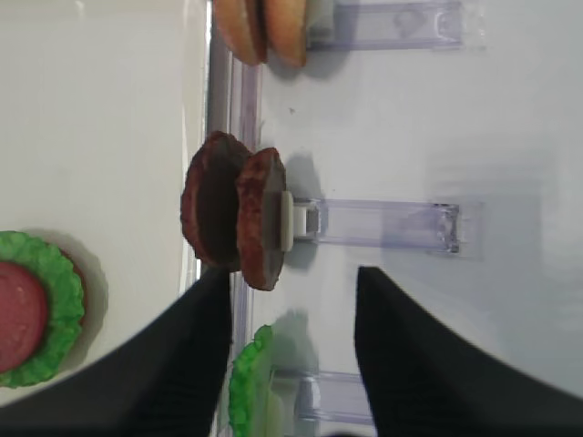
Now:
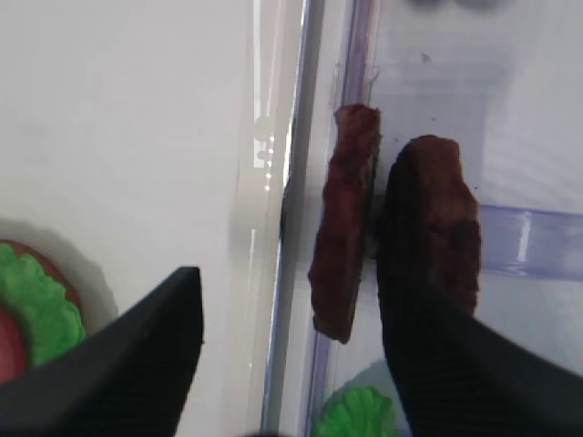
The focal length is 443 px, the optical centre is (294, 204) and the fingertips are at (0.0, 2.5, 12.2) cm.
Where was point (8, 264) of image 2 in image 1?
[40, 249]
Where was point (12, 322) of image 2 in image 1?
[41, 289]
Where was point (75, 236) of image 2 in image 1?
[83, 237]
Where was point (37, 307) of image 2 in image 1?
[56, 277]
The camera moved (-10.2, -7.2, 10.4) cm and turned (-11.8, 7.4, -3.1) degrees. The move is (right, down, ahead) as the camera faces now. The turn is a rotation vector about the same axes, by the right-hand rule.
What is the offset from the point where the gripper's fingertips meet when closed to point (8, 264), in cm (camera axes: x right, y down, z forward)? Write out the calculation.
Match in image 1: (40, 249)
Lens distortion: small
With the camera's turn undone = (40, 249) rotated by (11.8, -7.4, 3.1) degrees = (-44, 140)
Parallax in y = 140 - 264 = -124 px
Pixels from centre = 140 - 204 = -64 px
Depth = (focal length * move down - pixels from centre * move ahead) / parallax = (443 * (-7.2) - (-64) * 10.4) / (-124) = (-3189.6 - (-665.6)) / (-124) = -2524 / (-124) = 20.4 cm
Right of the camera ~ -13.0 cm
Down from the camera ~ 2.7 cm
From the fingertips = (right, down, depth) - fingertips = (-13.0, 2.7, 20.4) - (0.0, 2.5, 12.2) = (-13.0, 0.2, 8.2) cm
Is that point where the fingertips would close? no
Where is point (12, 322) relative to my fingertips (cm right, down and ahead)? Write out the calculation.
Match in image 1: (41, 289)
Lens distortion: small
With the camera's turn undone = (41, 289) rotated by (11.8, -7.4, 3.1) degrees = (-39, 184)
Parallax in y = 184 - 322 = -138 px
Pixels from centre = 184 - 204 = -20 px
Depth = (focal length * move down - pixels from centre * move ahead) / parallax = (443 * (-7.2) - (-20) * 10.4) / (-138) = (-3189.6 - (-208)) / (-138) = -2981.6 / (-138) = 21.6 cm
Right of the camera ~ -13.6 cm
Down from the camera ~ 5.7 cm
From the fingertips = (right, down, depth) - fingertips = (-13.6, 5.7, 21.6) - (0.0, 2.5, 12.2) = (-13.6, 3.2, 9.4) cm
Is that point where the fingertips would close? no
